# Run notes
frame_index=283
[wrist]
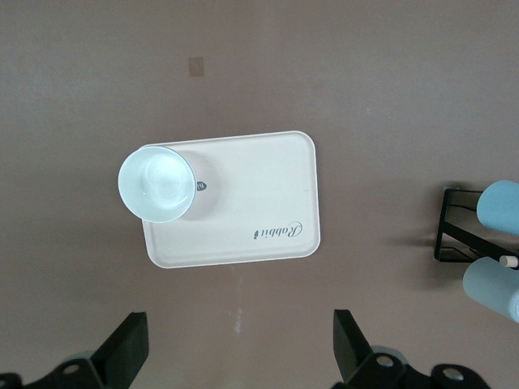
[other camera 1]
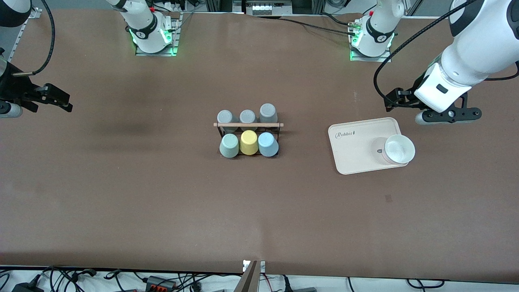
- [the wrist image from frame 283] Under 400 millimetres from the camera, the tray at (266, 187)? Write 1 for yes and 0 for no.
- 0
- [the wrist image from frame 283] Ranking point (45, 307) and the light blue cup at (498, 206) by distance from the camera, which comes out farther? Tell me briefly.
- That would be point (45, 307).
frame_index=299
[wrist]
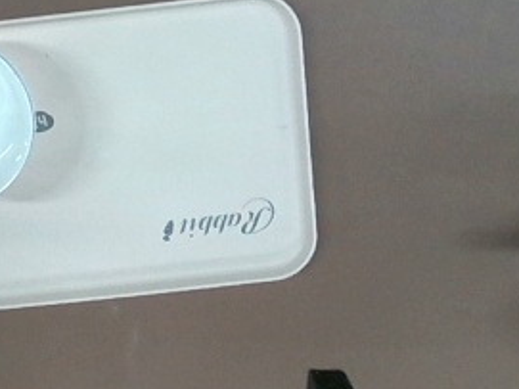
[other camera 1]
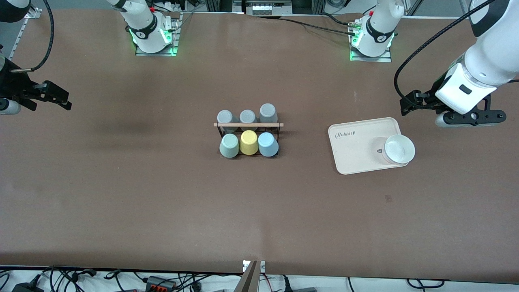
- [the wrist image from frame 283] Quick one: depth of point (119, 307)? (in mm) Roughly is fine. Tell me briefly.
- 581 millimetres from the camera.
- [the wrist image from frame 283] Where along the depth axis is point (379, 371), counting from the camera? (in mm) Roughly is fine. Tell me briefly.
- 99 millimetres from the camera.
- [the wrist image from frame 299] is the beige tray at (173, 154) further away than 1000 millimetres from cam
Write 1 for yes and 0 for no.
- 0
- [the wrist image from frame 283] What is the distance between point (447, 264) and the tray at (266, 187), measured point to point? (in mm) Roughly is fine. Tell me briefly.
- It comes to 357 millimetres.
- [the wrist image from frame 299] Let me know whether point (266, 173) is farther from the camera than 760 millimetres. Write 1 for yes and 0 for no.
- 0
